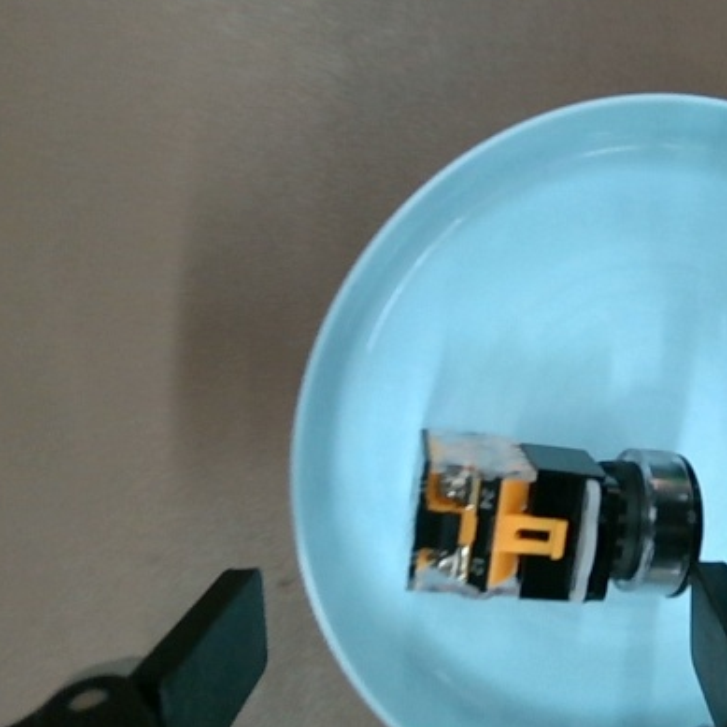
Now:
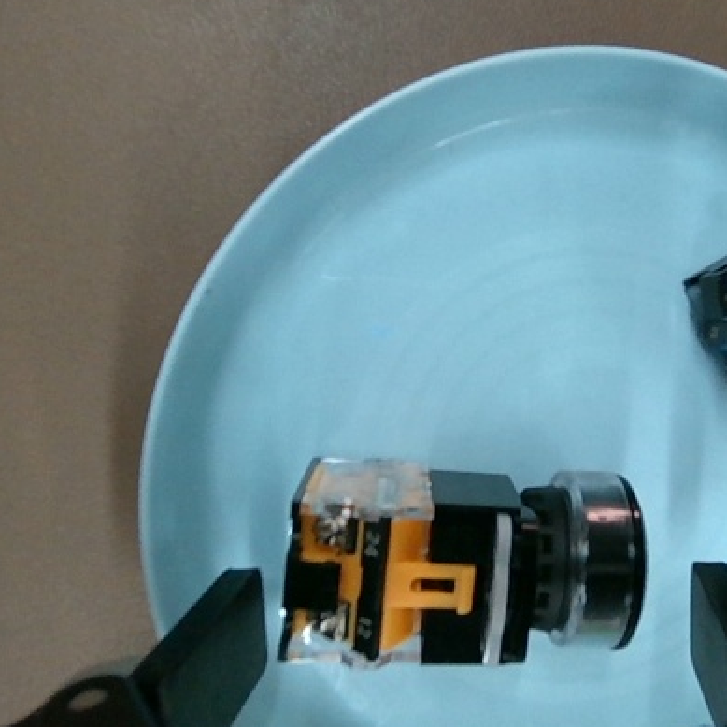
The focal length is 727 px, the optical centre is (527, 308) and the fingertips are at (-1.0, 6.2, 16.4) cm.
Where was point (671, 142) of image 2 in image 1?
out of view
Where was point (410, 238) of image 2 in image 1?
[506, 249]
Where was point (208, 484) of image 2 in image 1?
[339, 448]
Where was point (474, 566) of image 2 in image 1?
[567, 521]
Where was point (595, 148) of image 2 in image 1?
[662, 178]
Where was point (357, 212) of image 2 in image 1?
[464, 226]
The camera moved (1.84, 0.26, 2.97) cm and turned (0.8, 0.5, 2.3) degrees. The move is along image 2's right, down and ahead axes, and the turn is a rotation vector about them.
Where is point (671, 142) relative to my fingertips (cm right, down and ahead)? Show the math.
Same point in image 1: out of view, so can't triangulate
Estimated depth ≈ 16.6 cm
Right of the camera = (x - centre x) × depth / focal length = (671 - 527) × 16.6 / 727 = 3.3 cm
Down from the camera = (y - centre y) × depth / focal length = (142 - 308) × 16.6 / 727 = -3.8 cm
From the fingertips = (right, down, depth) - fingertips = (3.3, -3.8, 16.6) - (-1.0, 6.2, 16.4) = (4.3, -10.0, 0.2) cm
Would the fingertips close on that exact spot? no
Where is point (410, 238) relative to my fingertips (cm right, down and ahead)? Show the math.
Same point in image 1: (506, 249)
Lens distortion: small
Corrected for the turn = (506, 249) rotated by (-0.8, -0.5, -2.3) degrees = (498, 260)
Disparity in x = 498 - 410 = 88 px
Pixels from centre = 498 - 527 = -29 px
Depth = (focal length × move right - pixels from centre × move ahead) / disparity = (727 × 1.84 - (-29) × 2.97) / 88 = (1337.68 - (-86.13)) / 88 = 1423.81 / 88 = 16.2 cm
Right of the camera = (x - centre x) × depth / focal length = (410 - 527) × 16.2 / 727 = -2.6 cm
Down from the camera = (y - centre y) × depth / focal length = (238 - 308) × 16.2 / 727 = -1.6 cm
From the fingertips = (right, down, depth) - fingertips = (-2.6, -1.6, 16.2) - (-1.0, 6.2, 16.4) = (-1.6, -7.8, -0.2) cm
Would the fingertips close on that exact spot? no
